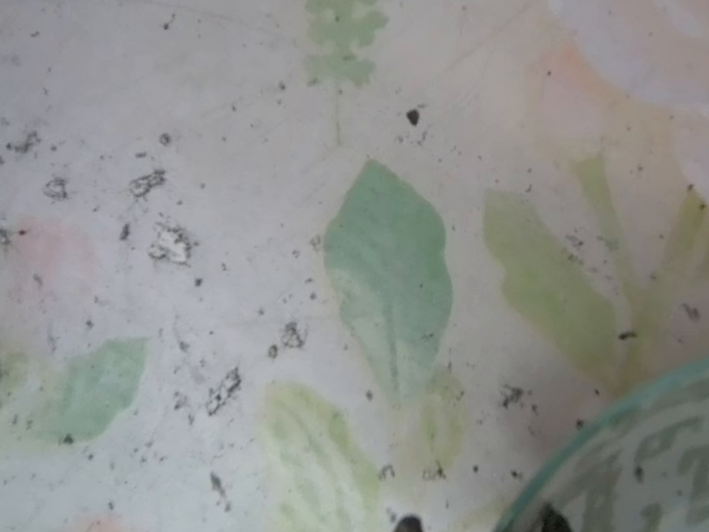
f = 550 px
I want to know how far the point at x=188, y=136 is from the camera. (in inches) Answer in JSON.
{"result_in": 5.9}
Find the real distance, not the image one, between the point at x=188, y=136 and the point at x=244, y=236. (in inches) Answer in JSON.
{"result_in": 1.1}
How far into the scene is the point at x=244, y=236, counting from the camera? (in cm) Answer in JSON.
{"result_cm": 14.5}
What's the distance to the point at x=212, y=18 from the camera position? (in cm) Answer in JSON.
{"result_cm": 14.6}
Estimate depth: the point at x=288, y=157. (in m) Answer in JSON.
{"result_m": 0.141}
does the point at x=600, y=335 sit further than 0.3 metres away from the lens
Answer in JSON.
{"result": false}
